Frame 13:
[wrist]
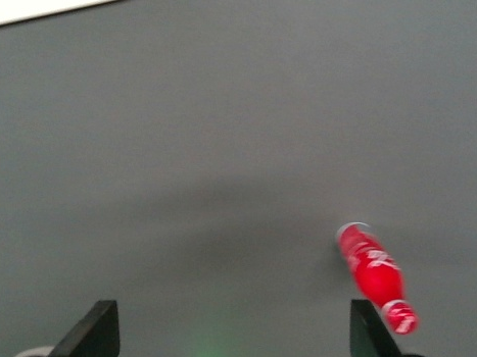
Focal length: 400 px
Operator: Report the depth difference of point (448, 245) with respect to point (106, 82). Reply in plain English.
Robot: Depth difference is 7.7cm.
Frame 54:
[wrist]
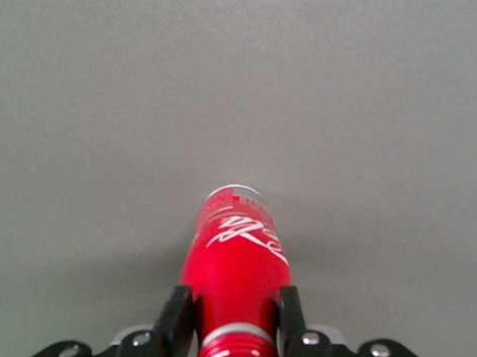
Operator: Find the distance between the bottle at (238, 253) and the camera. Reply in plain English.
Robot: Maybe 15.9cm.
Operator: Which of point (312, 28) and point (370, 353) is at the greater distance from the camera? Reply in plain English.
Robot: Probably point (312, 28).
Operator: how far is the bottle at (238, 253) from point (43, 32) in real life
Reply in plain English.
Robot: It's about 21.1cm.
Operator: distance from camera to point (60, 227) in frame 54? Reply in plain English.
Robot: I'd estimate 29.1cm.
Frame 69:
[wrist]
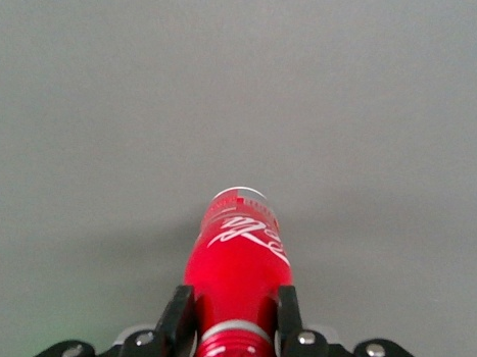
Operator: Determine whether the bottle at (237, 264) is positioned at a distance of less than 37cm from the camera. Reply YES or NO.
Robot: YES
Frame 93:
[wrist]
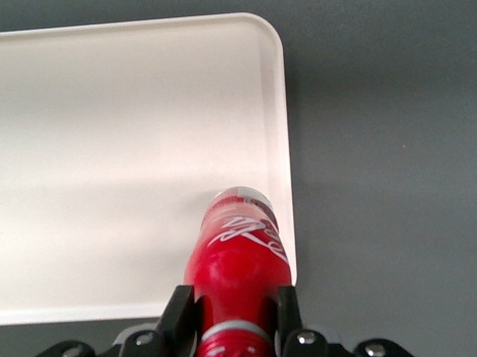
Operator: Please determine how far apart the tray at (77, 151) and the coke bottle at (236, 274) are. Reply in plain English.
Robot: It's about 26.5cm.
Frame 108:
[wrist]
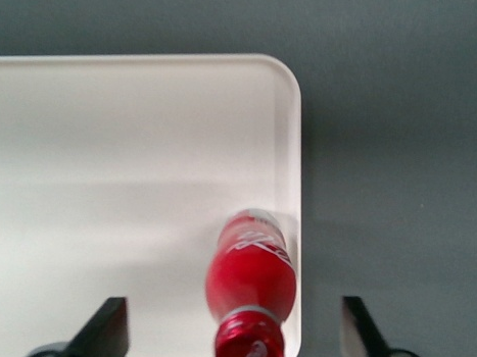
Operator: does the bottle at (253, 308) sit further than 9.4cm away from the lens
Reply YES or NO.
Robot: YES
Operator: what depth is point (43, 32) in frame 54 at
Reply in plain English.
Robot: 26.4cm or so.
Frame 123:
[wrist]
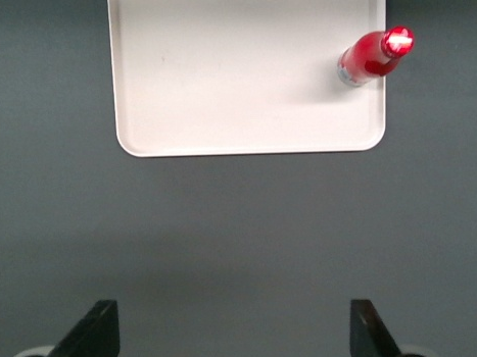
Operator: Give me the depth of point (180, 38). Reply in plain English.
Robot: About 54.6cm from the camera.
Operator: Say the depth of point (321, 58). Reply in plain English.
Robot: Roughly 54.3cm from the viewpoint.
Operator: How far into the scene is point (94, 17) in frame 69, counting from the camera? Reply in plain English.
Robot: That's 34.9cm.
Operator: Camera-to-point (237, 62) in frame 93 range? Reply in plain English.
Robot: 34.3cm.
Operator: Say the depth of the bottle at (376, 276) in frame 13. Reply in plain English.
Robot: Around 42.4cm.
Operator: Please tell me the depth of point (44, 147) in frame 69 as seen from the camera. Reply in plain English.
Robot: It's about 37.9cm away.
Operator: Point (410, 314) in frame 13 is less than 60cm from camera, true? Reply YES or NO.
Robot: YES
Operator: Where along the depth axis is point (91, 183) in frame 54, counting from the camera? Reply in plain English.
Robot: The depth is 28.5cm.
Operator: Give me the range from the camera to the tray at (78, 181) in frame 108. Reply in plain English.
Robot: Maybe 32.4cm.
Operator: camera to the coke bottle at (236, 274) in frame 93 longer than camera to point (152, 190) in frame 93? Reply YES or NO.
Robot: NO
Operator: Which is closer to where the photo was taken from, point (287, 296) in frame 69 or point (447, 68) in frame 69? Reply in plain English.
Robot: Point (287, 296) in frame 69 is closest.
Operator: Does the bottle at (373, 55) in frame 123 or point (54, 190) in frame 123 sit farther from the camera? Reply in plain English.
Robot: Point (54, 190) in frame 123 is farther.
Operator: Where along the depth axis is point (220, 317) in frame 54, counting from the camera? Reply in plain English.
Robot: It's 13.0cm away.
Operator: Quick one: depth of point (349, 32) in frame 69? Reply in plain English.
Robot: About 35.4cm from the camera.
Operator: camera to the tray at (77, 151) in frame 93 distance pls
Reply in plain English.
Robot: Looks like 36.2cm.
